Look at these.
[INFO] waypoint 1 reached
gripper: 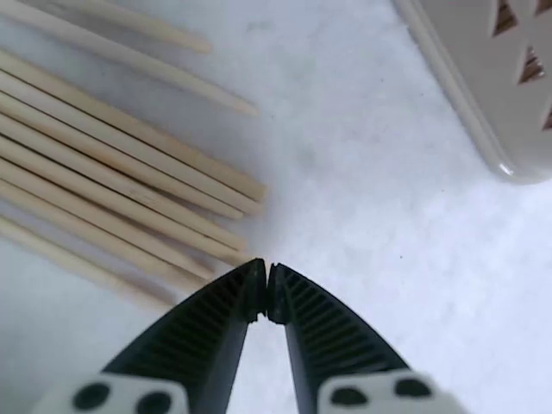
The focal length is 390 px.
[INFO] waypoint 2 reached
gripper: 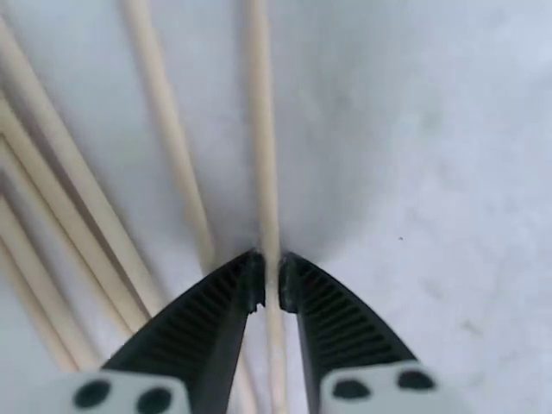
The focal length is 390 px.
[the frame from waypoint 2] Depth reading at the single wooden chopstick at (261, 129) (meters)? Around 0.12 metres
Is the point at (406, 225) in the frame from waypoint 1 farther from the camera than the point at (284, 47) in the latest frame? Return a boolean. True
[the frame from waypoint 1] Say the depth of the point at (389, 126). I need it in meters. Around 0.14 metres
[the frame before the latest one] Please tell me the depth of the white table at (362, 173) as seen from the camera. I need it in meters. Around 0.14 metres
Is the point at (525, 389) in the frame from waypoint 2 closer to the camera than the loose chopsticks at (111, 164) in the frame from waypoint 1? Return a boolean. False
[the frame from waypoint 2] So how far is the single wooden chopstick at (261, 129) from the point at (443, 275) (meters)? Around 0.08 metres
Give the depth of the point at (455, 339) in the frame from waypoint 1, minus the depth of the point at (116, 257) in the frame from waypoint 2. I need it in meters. 0.02 metres
